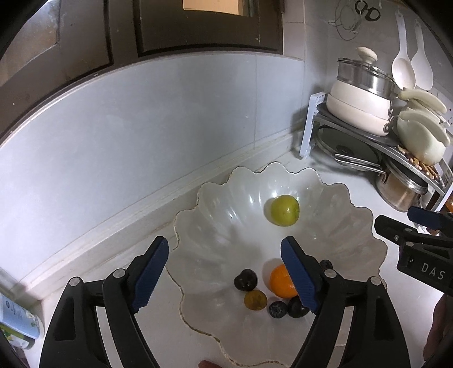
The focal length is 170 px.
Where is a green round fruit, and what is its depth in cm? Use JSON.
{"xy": [284, 210], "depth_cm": 24.0}
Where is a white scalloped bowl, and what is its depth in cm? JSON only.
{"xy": [226, 226], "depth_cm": 25.3}
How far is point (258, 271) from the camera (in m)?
0.215
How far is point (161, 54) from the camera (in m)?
0.192
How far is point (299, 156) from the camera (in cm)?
42.0
